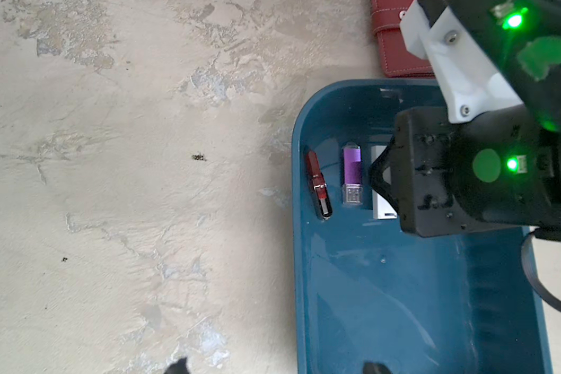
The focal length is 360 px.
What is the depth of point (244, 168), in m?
0.315
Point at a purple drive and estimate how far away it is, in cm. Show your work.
Location: (352, 173)
Opposite edges: (352, 144), (352, 203)
Size in the image = 203 − 144 = 59 px
Physical size ≈ 5.0 cm
Distance from the camera = focal length × physical size / size in the image = 360 × 5.0 / 59 = 30.5 cm
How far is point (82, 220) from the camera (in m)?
0.296
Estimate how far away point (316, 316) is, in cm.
28.6
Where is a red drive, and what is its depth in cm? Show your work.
Location: (317, 185)
Opposite edges: (308, 151), (327, 218)
Size in the image = √((327 − 308)² + (218 − 151)²) = 70 px
Physical size ≈ 5.6 cm
Distance from the camera = focal length × physical size / size in the image = 360 × 5.6 / 70 = 28.8 cm
